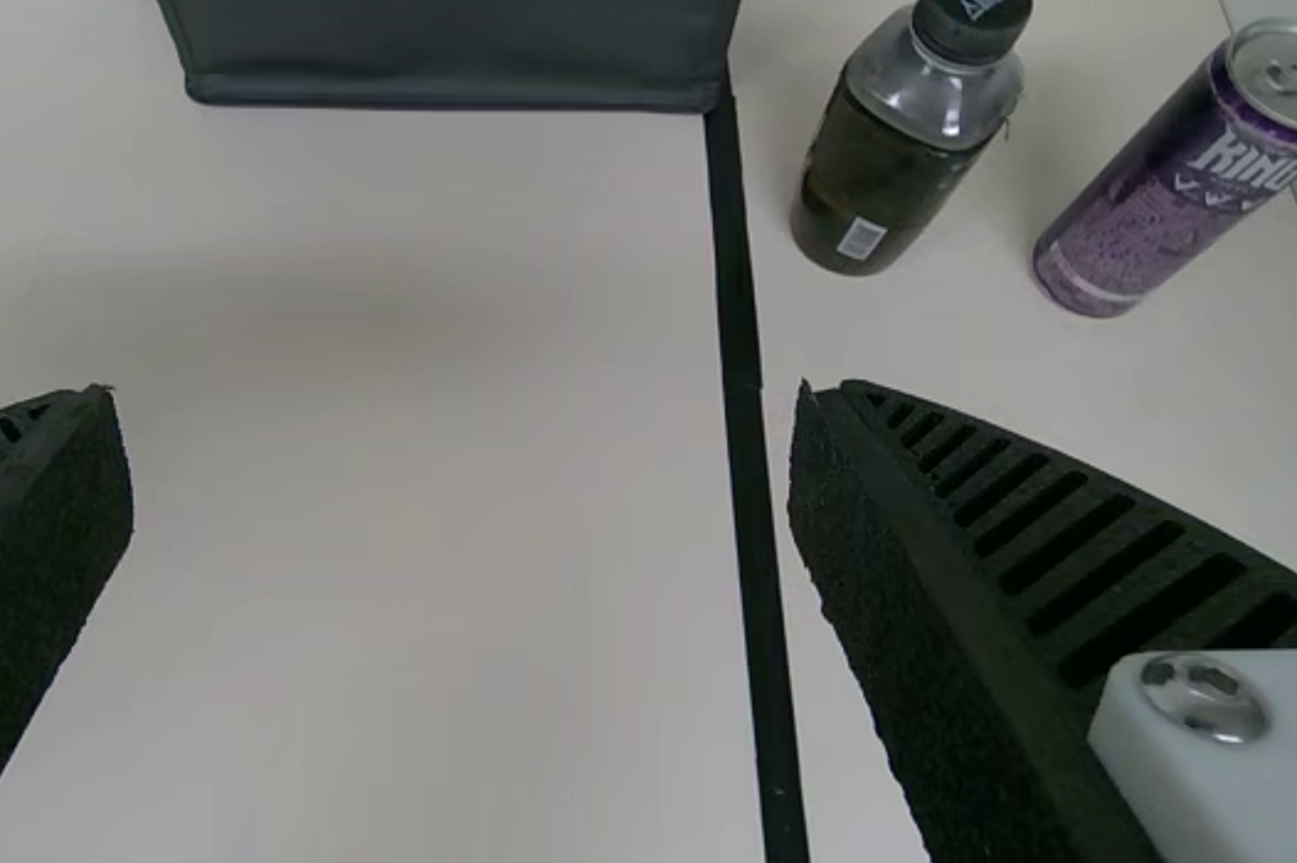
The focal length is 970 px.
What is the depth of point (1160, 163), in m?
0.403
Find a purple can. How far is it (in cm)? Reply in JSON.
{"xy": [1184, 176], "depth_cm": 39.4}
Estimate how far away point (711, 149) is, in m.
0.534
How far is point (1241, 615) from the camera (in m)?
0.071
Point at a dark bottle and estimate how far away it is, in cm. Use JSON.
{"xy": [908, 129], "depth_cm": 39.4}
